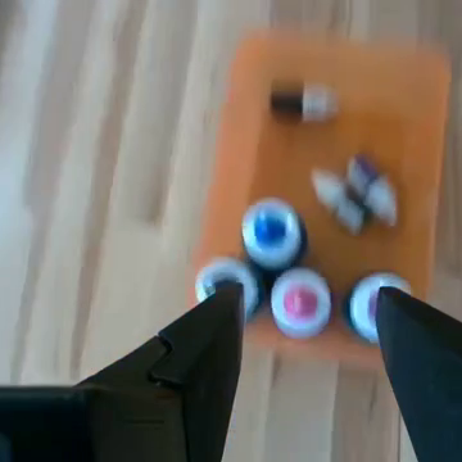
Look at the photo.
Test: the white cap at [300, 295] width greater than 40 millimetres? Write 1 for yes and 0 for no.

0

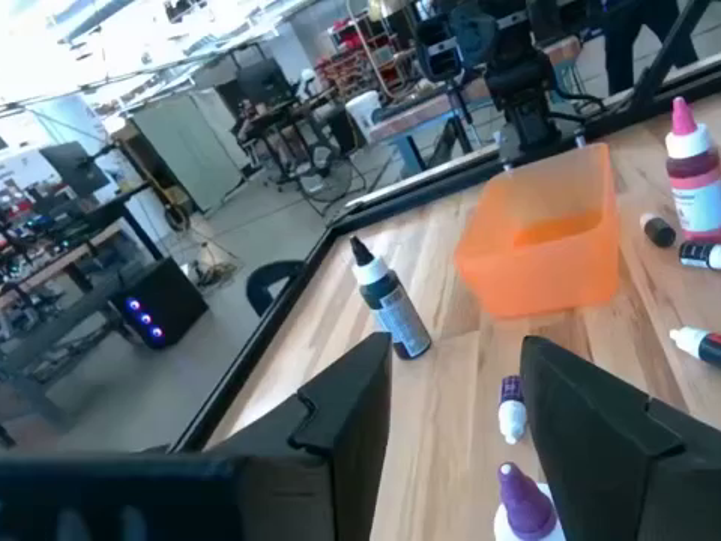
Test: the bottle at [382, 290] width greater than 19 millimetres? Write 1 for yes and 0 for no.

1

